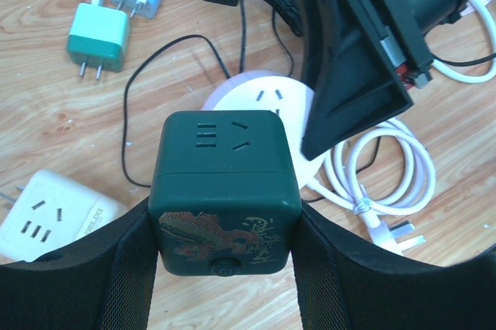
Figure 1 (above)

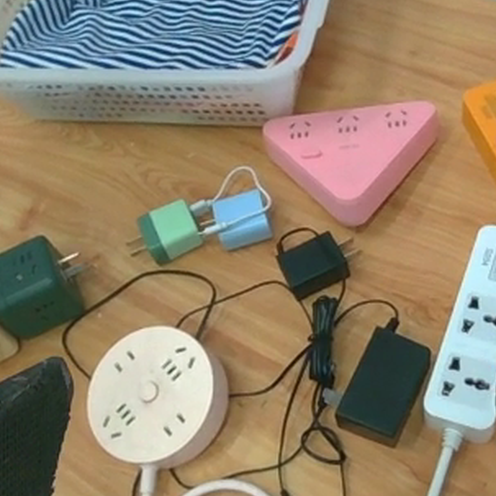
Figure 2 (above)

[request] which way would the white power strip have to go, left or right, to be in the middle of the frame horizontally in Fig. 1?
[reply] right
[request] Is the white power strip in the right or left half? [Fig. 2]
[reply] right
